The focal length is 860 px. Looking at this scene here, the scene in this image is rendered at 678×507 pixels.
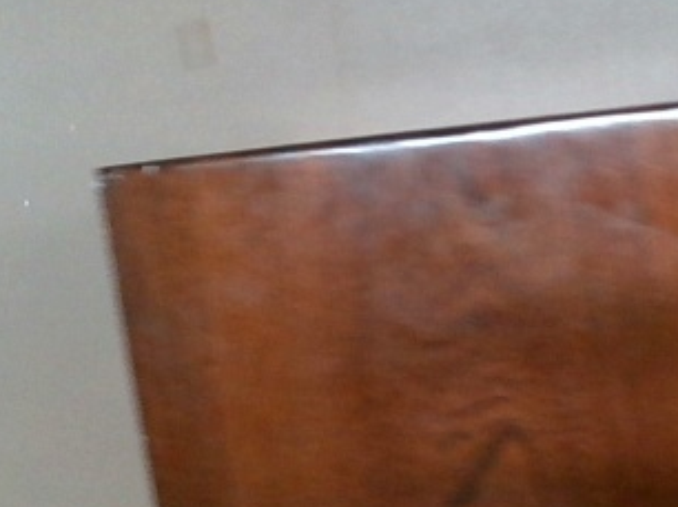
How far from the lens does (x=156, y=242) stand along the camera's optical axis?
358mm

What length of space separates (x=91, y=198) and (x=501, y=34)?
29.5 centimetres

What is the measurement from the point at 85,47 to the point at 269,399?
33.9cm

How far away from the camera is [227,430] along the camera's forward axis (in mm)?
359

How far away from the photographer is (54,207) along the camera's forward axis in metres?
0.622

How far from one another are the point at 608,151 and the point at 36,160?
0.442m

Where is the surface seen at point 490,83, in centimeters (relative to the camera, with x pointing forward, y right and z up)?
(50.8, 9.1, 10.1)

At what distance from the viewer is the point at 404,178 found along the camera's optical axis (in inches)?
12.54

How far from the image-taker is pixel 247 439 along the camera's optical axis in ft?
1.170

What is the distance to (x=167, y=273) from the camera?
35.8 centimetres

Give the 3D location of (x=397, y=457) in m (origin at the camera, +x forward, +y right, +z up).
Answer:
(0.336, 0.023, -0.080)

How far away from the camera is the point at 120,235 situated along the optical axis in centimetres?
36.3

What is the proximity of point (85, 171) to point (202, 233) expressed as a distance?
28.8cm

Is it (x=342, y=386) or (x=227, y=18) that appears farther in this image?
(x=227, y=18)

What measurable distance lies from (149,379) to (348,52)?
256mm

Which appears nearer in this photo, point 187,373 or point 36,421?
point 187,373

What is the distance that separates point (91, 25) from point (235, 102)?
4.30 inches

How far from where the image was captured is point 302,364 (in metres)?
0.344

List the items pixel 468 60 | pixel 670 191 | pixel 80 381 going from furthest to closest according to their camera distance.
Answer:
pixel 80 381
pixel 468 60
pixel 670 191

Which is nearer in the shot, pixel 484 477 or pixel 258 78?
pixel 484 477

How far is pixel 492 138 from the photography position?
0.306 meters

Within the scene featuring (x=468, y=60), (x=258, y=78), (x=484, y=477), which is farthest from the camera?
(x=258, y=78)

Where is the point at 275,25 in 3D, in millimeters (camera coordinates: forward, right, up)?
(549, -37, 140)
